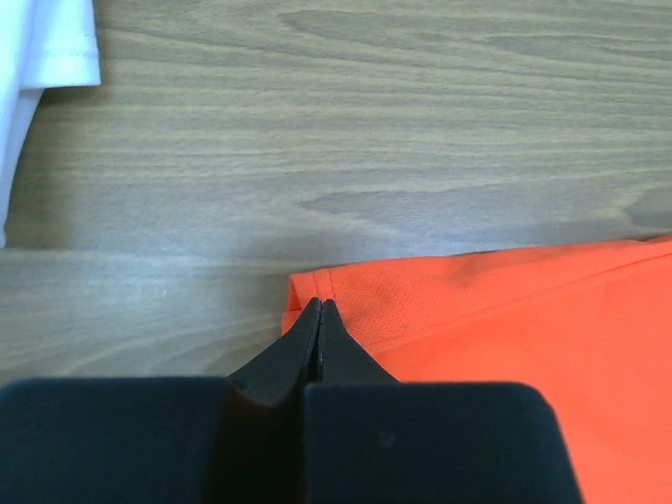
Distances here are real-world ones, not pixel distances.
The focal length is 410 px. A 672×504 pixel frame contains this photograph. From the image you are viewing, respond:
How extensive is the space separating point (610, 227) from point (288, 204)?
186 mm

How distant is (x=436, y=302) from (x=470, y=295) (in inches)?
0.79

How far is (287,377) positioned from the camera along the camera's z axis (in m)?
0.080

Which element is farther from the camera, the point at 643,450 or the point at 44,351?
the point at 643,450

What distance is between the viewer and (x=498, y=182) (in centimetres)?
22.3

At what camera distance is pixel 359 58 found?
0.210 meters

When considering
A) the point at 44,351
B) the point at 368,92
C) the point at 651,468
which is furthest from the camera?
the point at 651,468

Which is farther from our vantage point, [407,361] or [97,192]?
[407,361]

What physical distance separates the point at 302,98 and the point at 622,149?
0.621 ft

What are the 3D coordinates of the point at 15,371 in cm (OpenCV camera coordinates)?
(-13.8, 4.9, 17.4)

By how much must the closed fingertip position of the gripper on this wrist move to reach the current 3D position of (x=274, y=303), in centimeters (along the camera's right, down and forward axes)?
(-2.4, 0.4, 4.7)

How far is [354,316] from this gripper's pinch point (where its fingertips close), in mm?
54

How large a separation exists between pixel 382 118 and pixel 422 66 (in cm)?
3.7

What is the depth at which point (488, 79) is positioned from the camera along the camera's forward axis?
0.225 meters

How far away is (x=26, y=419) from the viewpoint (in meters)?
0.032

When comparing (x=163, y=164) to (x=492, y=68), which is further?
(x=492, y=68)

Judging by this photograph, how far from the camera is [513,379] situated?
218 millimetres

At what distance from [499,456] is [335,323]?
89mm

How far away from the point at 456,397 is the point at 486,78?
9.15 inches

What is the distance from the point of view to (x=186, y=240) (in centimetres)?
19.0

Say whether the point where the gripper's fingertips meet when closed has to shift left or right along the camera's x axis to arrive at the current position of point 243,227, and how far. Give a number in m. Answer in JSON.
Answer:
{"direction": "left", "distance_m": 0.039}

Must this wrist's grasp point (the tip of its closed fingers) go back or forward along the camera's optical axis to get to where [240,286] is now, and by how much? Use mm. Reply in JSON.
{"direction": "forward", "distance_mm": 45}

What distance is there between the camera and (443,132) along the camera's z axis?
218mm

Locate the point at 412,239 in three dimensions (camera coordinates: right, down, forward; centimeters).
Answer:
(3.8, -0.9, 21.2)

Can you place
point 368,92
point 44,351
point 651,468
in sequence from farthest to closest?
point 651,468
point 368,92
point 44,351

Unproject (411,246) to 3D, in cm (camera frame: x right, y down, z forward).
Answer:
(3.7, -0.6, 21.1)

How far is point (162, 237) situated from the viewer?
188 millimetres
